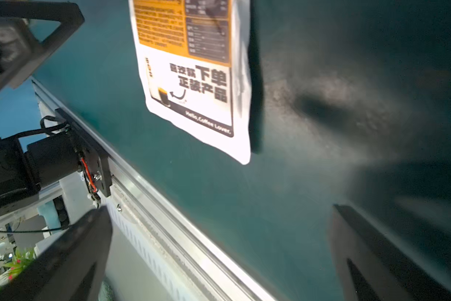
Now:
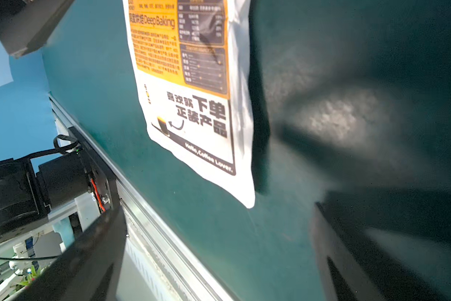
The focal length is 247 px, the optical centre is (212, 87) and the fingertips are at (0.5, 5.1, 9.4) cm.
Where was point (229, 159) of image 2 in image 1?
[228, 122]
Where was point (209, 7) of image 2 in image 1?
out of view
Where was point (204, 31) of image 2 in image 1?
[209, 5]
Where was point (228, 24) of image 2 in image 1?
out of view
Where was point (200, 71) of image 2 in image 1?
[204, 42]
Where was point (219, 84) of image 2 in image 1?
[221, 54]
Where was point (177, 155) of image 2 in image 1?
[176, 124]
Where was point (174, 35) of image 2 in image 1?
[180, 9]
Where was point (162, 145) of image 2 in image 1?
[161, 115]
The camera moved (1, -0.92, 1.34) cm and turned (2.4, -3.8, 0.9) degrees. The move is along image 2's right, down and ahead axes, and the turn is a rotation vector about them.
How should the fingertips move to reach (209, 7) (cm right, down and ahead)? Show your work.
Same point in image 1: out of view, so can't triangulate
Depth by eye: about 11.1 cm
Right of the camera: about -0.1 cm
Down from the camera: about -3.3 cm
From the fingertips = (right, down, depth) - fingertips = (-0.1, -3.3, 11.1) - (0.5, 5.1, 9.4) = (-0.6, -8.4, 1.7) cm
Would the fingertips close on that exact spot? no
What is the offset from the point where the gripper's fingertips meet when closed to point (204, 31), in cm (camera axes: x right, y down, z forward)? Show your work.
Same point in image 1: (209, 5)
Lens distortion: small
Corrected for the turn = (209, 5) rotated by (-2.4, 3.8, -0.9) degrees = (224, 16)
Parallax in x = 224 - 204 = 20 px
Pixels from centre = 224 - 212 = 12 px
Depth = (focal length * move right - pixels from centre * move ahead) / parallax = (247 * 1 - 12 * 1.34) / 20 = (247 - 16.08) / 20 = 230.92 / 20 = 11.5 cm
Right of the camera: about -0.4 cm
Down from the camera: about -2.4 cm
From the fingertips = (right, down, depth) - fingertips = (-0.4, -2.4, 11.5) - (0.5, 5.1, 9.4) = (-0.9, -7.5, 2.1) cm
Would the fingertips close on that exact spot? no
